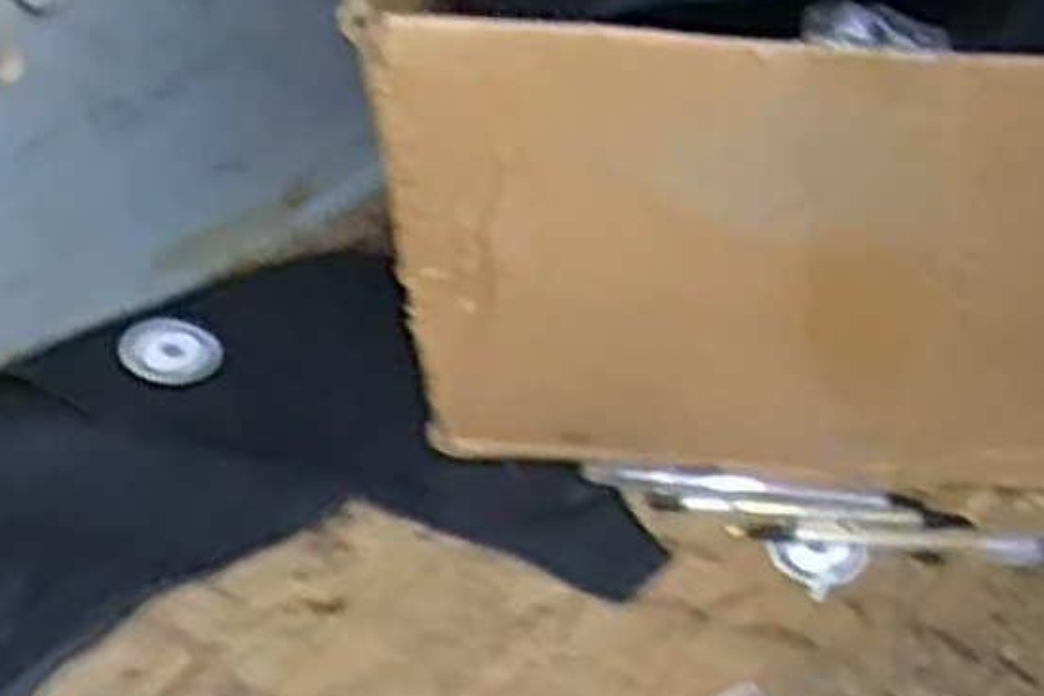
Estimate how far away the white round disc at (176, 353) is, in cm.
71.2
